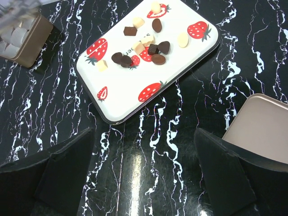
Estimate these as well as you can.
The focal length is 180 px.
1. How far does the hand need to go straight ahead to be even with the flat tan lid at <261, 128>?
11.0 cm
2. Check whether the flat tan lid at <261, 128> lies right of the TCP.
yes
